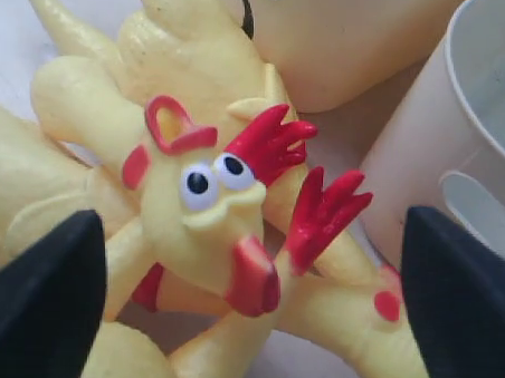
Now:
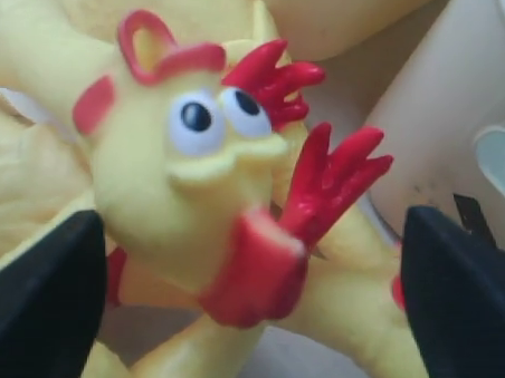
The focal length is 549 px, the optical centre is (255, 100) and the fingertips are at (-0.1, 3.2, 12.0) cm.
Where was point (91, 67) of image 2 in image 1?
[133, 130]
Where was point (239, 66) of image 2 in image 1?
[251, 125]
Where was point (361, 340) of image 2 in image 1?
[349, 342]
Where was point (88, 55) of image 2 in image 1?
[132, 119]
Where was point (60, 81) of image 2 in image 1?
[112, 141]
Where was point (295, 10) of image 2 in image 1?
[300, 70]
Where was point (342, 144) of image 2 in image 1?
[333, 183]
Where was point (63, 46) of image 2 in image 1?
[112, 113]
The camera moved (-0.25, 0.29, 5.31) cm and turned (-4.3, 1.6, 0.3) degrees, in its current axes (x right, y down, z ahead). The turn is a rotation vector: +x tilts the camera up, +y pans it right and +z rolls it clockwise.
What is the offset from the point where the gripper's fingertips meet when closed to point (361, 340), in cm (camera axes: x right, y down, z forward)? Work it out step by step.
In image 1: (349, 342)
Lens distortion: small
With the camera's turn undone = (349, 342) rotated by (4.3, -1.6, -0.3) degrees = (332, 293)
Parallax in y = 293 - 340 = -47 px
Pixels from centre = 293 - 100 = 193 px
Depth = (focal length * move down - pixels from centre * move ahead) / parallax = (549 * 0.29 - 193 * 5.31) / (-47) = (159.21 - 1024.83) / (-47) = -865.62 / (-47) = 18.4 cm
Right of the camera = (x - centre x) * depth / focal length = (361 - 255) * 18.4 / 549 = 3.6 cm
Down from the camera = (y - centre y) * depth / focal length = (340 - 100) * 18.4 / 549 = 8.0 cm
From the fingertips = (right, down, depth) - fingertips = (3.6, 8.0, 18.4) - (-0.1, 3.2, 12.0) = (3.7, 4.8, 6.4) cm
Between the fingers? no
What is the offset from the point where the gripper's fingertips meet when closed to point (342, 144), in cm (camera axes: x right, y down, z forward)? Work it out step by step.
In image 1: (333, 183)
Lens distortion: small
With the camera's turn undone = (333, 183) rotated by (4.3, -1.6, -0.3) degrees = (317, 141)
Parallax in x = 317 - 342 = -25 px
Pixels from centre = 317 - 255 = 62 px
Depth = (focal length * move right - pixels from centre * move ahead) / parallax = (549 * (-0.25) - 62 * 5.31) / (-25) = (-137.25 - 329.22) / (-25) = -466.47 / (-25) = 18.7 cm
Right of the camera = (x - centre x) * depth / focal length = (342 - 255) * 18.7 / 549 = 3.0 cm
Down from the camera = (y - centre y) * depth / focal length = (144 - 100) * 18.7 / 549 = 1.5 cm
From the fingertips = (right, down, depth) - fingertips = (3.0, 1.5, 18.7) - (-0.1, 3.2, 12.0) = (3.1, -1.7, 6.7) cm
Between the fingers? no
